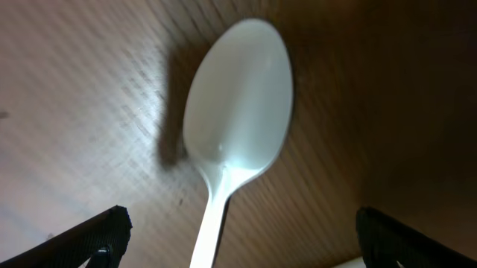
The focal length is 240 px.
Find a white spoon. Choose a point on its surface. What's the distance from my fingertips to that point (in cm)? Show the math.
Where the fingertips would meet: at (238, 219), depth ≈ 9.5 cm
White spoon: at (241, 94), depth ≈ 8.1 cm
Forward = object depth - fingertip depth = 8.1 - 9.5 = -1.4 cm
Right of the fingertips ≈ 0.1 cm
Down from the fingertips ≈ -4.7 cm
Distance = √(forward² + right² + down²) = √((-1.4)² + 0.1² + (-4.7)²) = 4.9 cm
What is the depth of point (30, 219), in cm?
13.2
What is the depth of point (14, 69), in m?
0.087
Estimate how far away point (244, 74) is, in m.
0.077
